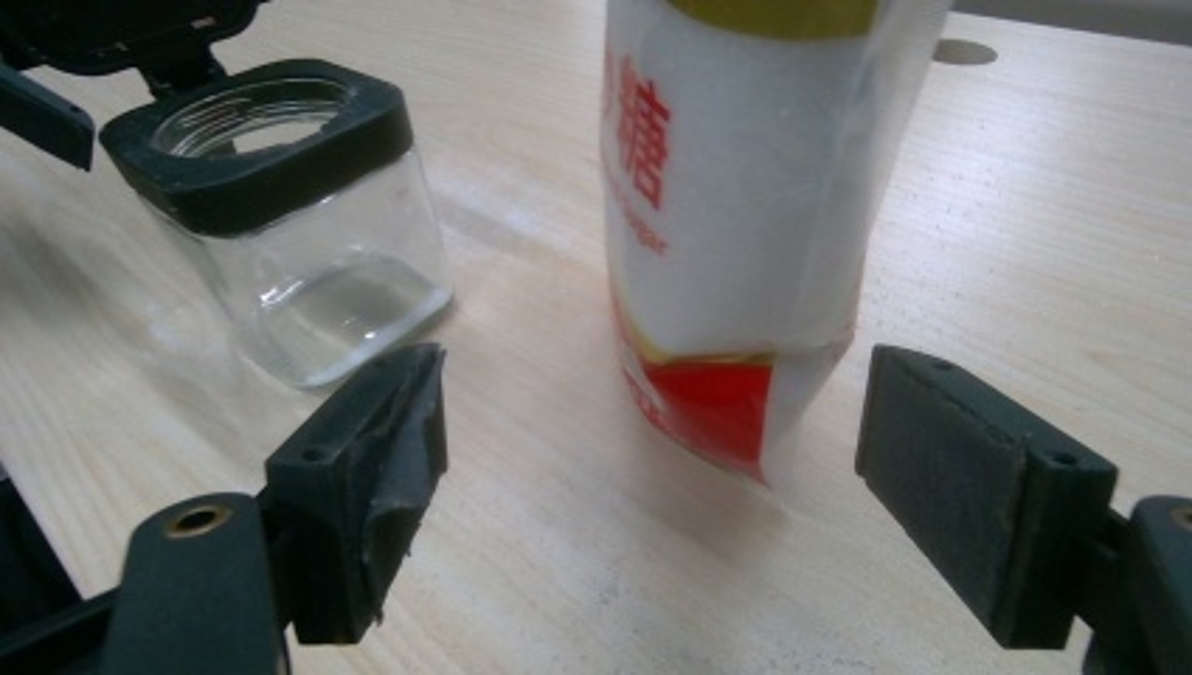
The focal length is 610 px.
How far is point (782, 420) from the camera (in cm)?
13.9
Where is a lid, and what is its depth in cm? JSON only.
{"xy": [226, 189], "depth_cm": 15.1}
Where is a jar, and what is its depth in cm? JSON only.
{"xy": [265, 161], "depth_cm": 15.6}
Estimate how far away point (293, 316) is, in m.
0.194
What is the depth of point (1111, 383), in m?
0.191
